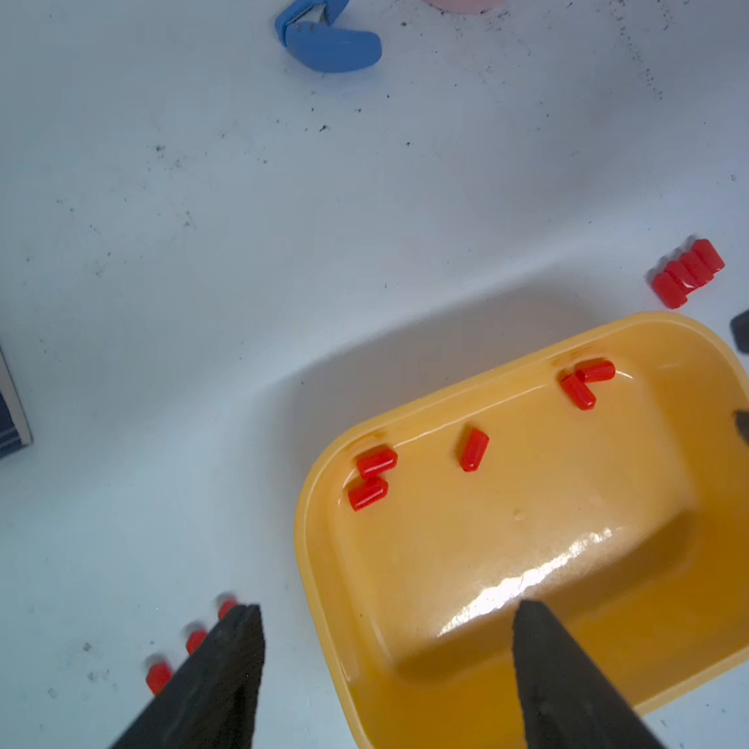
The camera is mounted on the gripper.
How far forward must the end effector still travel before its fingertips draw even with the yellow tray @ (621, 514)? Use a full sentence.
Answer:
Ignoring sideways offset, the yellow tray @ (621, 514) is ahead of the fingertips along the approach axis by 0.150 m.
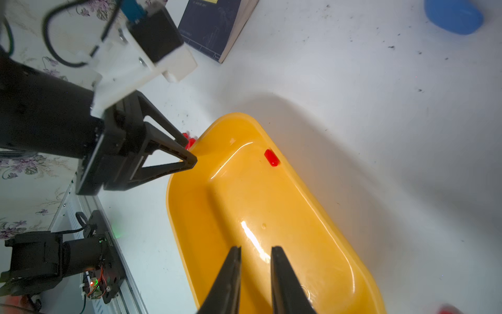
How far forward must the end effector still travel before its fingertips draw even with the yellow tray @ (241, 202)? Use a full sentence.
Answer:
Ignoring sideways offset, the yellow tray @ (241, 202) is ahead of the fingertips along the approach axis by 0.136 m.
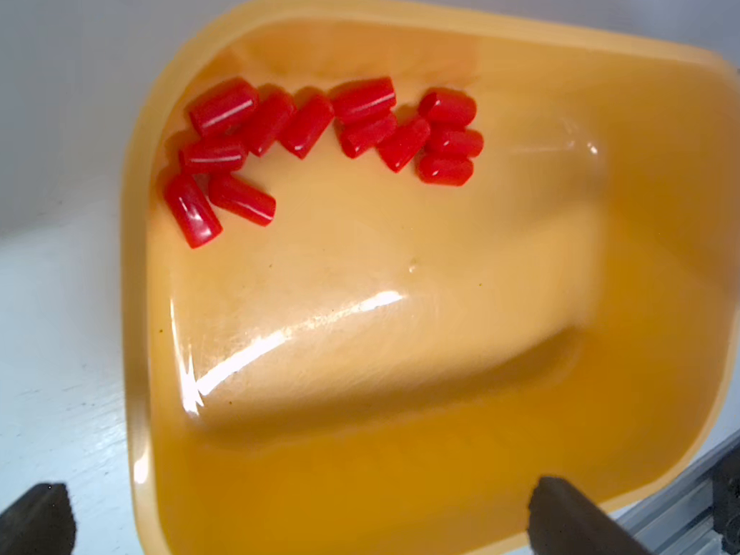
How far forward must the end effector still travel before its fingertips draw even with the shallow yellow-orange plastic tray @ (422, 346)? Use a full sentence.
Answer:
Ignoring sideways offset, the shallow yellow-orange plastic tray @ (422, 346) is ahead of the fingertips along the approach axis by 0.112 m.
